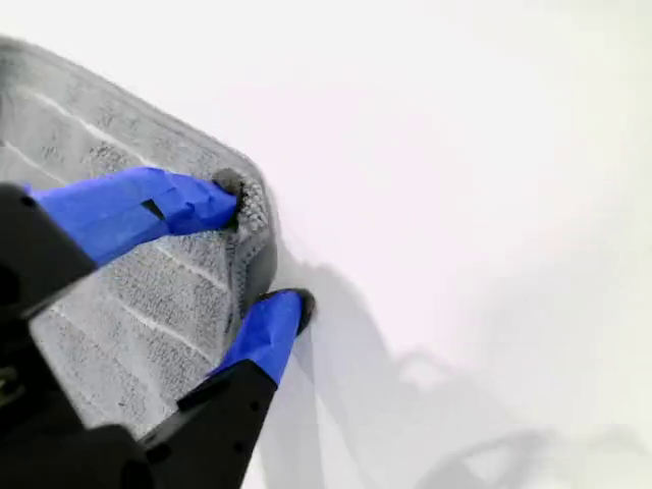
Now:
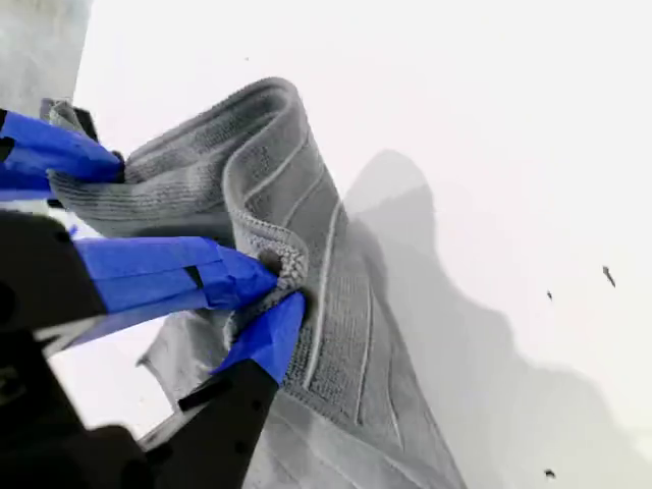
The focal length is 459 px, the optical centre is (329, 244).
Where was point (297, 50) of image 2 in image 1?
out of view
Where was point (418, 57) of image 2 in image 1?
out of view
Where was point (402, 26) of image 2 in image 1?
out of view
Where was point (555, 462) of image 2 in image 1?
out of view
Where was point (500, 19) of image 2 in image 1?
out of view
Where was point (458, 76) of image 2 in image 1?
out of view
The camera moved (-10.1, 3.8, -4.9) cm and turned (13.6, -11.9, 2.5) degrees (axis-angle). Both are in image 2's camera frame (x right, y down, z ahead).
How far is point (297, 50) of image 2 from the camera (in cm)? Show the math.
Match in image 1: out of view, so can't triangulate
Depth by eye ≈ 28.4 cm
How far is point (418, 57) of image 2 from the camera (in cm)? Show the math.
Match in image 1: out of view, so can't triangulate
Depth by eye ≈ 23.3 cm
